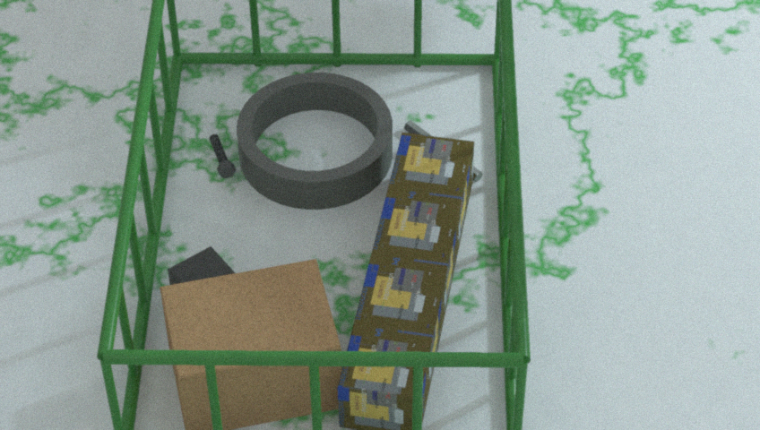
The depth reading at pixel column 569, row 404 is 960mm.
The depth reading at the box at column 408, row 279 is 973mm.
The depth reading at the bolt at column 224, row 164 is 1071mm.
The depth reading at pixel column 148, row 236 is 1034mm.
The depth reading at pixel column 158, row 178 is 1064mm.
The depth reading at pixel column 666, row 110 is 1113mm.
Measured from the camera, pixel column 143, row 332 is 986mm away.
